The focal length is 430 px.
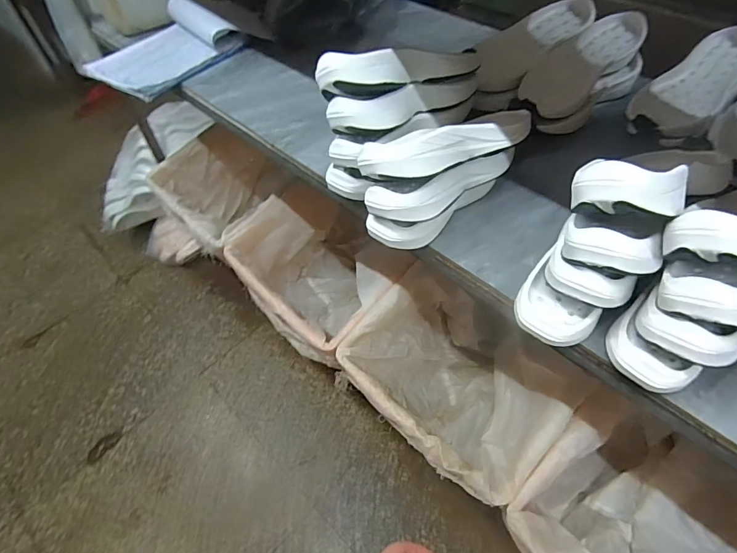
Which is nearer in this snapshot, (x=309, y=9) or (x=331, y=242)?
(x=309, y=9)

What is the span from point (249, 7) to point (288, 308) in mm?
802

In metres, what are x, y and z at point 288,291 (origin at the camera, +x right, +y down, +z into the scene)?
(-0.275, 0.051, 1.471)

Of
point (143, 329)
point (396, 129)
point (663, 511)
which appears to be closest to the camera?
point (396, 129)

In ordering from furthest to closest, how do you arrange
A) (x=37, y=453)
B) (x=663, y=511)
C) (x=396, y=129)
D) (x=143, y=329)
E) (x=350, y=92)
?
1. (x=143, y=329)
2. (x=37, y=453)
3. (x=663, y=511)
4. (x=396, y=129)
5. (x=350, y=92)

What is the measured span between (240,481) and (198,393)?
13.87 inches

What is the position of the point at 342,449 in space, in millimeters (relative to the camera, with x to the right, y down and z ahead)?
(-83, 549, 1362)

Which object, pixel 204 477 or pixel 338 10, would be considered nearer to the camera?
pixel 338 10

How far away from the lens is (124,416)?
1479mm

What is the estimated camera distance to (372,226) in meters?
0.567

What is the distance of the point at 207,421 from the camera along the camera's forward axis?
1.438m

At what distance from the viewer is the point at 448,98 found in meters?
0.664

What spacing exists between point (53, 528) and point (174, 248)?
1.005 meters

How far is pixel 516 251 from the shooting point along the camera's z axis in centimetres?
57.6

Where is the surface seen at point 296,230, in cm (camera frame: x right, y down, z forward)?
(-21.4, -13.8, 127.0)

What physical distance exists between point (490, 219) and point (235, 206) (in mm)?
1311

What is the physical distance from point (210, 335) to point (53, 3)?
3.591ft

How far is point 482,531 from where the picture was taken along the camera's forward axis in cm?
118.6

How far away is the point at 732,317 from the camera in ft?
1.151

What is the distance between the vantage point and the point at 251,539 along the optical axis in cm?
122.5

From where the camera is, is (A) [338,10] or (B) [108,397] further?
(B) [108,397]

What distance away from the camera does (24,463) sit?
4.671ft

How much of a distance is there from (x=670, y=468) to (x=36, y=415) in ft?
6.245
